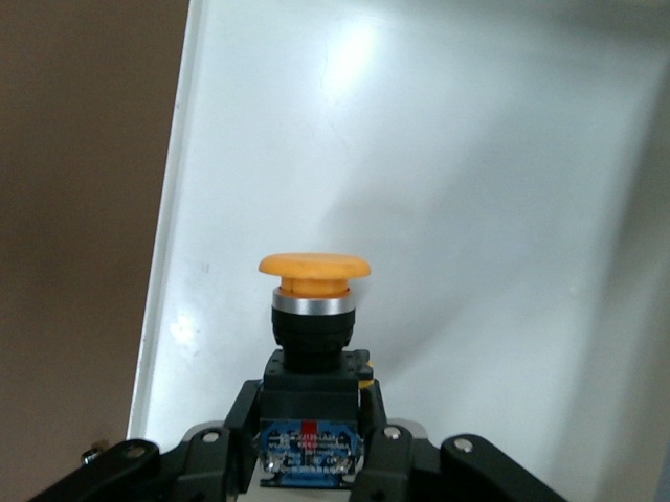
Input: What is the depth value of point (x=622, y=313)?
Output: 20 centimetres
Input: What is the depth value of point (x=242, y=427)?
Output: 12 centimetres
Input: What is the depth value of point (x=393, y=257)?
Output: 20 centimetres
